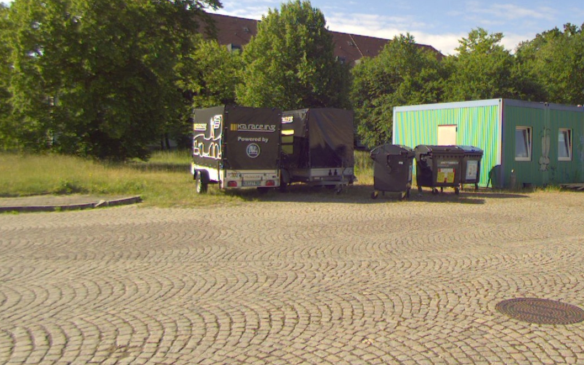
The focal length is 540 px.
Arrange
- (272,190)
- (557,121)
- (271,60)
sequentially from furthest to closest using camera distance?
(271,60) > (557,121) > (272,190)

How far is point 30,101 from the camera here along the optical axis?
28.7 m

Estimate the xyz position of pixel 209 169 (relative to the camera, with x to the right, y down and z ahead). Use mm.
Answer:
(-2154, -347, 15086)

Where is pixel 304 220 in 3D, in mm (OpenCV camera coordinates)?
(270, 669, 10279)

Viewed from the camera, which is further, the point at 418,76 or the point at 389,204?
the point at 418,76

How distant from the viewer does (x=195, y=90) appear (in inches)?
2163

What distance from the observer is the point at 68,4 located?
3186 centimetres

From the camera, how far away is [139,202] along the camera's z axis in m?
12.9

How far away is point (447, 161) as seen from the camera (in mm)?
15854

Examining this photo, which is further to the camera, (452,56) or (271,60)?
(452,56)

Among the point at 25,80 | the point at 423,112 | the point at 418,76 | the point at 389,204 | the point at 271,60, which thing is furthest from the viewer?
the point at 418,76

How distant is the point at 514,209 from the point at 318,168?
18.9 feet

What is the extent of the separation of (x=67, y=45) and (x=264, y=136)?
18453 mm

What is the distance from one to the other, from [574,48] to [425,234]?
166 feet

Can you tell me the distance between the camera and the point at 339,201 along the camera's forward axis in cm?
1302

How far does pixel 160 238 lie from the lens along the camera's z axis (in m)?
8.65

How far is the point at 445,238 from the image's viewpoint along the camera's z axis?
336 inches

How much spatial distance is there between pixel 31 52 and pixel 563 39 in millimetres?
47013

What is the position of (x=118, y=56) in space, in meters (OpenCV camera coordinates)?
(-8.78, -6.28, 29.24)

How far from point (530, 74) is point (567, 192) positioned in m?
32.2

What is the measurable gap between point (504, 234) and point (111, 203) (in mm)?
8555

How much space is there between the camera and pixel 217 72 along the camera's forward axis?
5086cm

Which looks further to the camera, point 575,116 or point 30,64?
point 30,64
